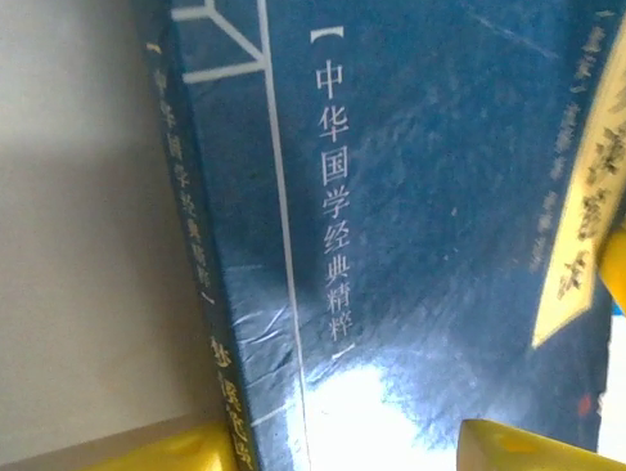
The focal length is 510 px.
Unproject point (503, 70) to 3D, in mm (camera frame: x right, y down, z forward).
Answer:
(32, -27, 83)

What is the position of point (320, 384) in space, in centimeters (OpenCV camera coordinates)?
(0.1, 2.5, 8.3)

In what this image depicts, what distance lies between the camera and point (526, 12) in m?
0.080

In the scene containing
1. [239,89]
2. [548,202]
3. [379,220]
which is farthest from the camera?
[548,202]

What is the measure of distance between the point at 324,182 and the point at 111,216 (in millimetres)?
29

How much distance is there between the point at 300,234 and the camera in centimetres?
7.0

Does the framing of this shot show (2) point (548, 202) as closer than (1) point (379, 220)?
No

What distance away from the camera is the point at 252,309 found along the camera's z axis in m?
0.069

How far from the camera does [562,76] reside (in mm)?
92

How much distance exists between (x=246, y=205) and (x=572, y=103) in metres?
0.072

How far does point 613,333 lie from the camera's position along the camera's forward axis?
19.2 cm

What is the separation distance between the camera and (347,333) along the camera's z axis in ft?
0.273

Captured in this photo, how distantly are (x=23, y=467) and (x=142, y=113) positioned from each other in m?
0.057

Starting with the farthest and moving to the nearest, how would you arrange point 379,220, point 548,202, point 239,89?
point 548,202 > point 379,220 > point 239,89

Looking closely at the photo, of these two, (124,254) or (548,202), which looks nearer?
(124,254)

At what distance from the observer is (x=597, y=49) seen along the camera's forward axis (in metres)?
0.094

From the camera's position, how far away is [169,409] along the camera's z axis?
0.089m

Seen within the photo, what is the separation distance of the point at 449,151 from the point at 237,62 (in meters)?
0.041

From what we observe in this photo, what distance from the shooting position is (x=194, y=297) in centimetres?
8.3

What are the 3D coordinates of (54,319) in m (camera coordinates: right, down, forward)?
(-0.036, 0.012, 0.072)

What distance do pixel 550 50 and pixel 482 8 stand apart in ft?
0.068

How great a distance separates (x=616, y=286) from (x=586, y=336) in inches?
0.89

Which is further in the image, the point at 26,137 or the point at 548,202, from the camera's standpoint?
the point at 548,202
